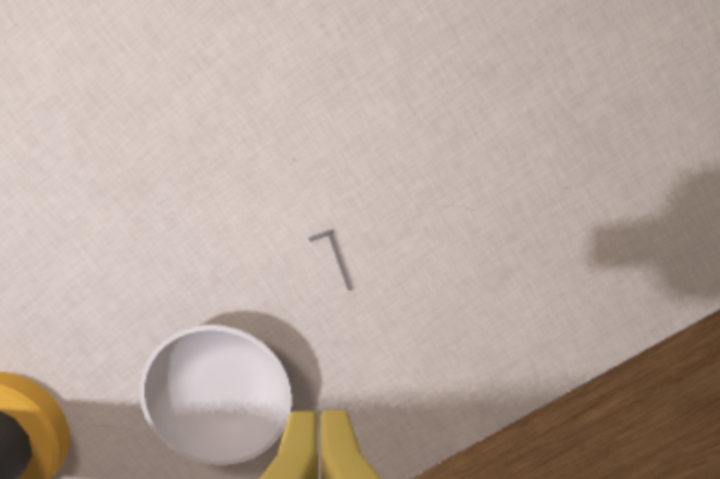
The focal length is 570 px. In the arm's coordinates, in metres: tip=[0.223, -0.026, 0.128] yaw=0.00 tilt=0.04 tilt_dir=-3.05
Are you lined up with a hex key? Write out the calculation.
Hex key: pixel (337, 254)
Spot straight below the gripper: (331, 267)
Gap right in the image ≈ 0.004 m
Gap up in the image ≈ 0.010 m
Image right, in the arm's axes = (cos(yaw), sin(yaw)) = (cos(0.00), sin(0.00)) = (1.000, 0.000)
Image up, in the arm's axes = (-sin(yaw), cos(yaw)) = (0.000, 1.000)
Move = gap right × image right + gap up × image up = 0.004 × (1.000, 0.000) + 0.010 × (0.000, 1.000) = (0.004, 0.010) m
Goal = tip + move = (0.223, -0.026) + (0.004, 0.010) = (0.227, -0.016) m
Length of the move = √(0.004² + 0.010²) = 0.011 m
Lined up (within 0.02 m)? 0.011 < 0.02, so yes
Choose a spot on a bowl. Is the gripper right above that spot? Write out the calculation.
Bowl: pixel (215, 394)
Spot straight below the gripper: (331, 267)
Gap right in the image ≈ -0.078 m
Gap up in the image ≈ -0.085 m
Image right, in the arm's axes = (cos(yaw), sin(yaw)) = (cos(0.00), sin(0.00)) = (1.000, 0.000)
Image up, in the arm's axes = (-sin(yaw), cos(yaw)) = (0.000, 1.000)
Move = gap right × image right + gap up × image up = -0.078 × (1.000, 0.000) + (-0.085) × (0.000, 1.000) = (-0.078, -0.085) m
Goal = tip + move = (0.223, -0.026) + (-0.078, -0.085) = (0.145, -0.111) m
Length of the move = √((-0.078)² + (-0.085)²) = 0.115 m
Lined up (within 0.02 m)? 0.115 ≥ 0.02, so no
